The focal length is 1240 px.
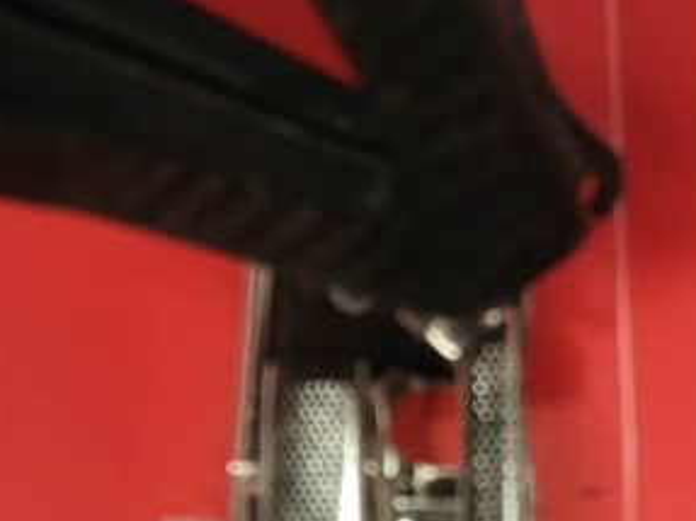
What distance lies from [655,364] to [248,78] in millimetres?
45

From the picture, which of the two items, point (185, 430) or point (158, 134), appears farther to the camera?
point (185, 430)

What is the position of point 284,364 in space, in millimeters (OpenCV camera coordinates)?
(-6, 9, 112)

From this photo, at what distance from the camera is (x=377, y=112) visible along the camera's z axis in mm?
86

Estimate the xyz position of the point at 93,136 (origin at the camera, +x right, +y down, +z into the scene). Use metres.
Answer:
(-0.018, -0.009, 0.087)

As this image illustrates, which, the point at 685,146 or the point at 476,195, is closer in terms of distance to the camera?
the point at 476,195

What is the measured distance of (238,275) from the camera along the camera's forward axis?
123 millimetres

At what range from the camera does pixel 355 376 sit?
110 mm

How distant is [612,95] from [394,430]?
42 mm

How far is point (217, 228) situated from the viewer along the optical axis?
92 mm

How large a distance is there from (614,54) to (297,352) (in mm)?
46

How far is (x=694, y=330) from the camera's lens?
0.367 feet

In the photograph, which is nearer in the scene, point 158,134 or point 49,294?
point 158,134

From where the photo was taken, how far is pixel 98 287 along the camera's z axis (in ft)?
0.412

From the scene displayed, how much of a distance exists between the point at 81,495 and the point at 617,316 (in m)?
0.054

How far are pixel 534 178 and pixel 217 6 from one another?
0.195 feet

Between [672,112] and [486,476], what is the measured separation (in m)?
0.044

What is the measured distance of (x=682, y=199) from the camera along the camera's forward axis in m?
0.118

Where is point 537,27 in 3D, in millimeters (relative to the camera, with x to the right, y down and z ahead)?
(20, -25, 129)

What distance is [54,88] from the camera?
0.089 m

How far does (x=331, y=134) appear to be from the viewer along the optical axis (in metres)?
0.096
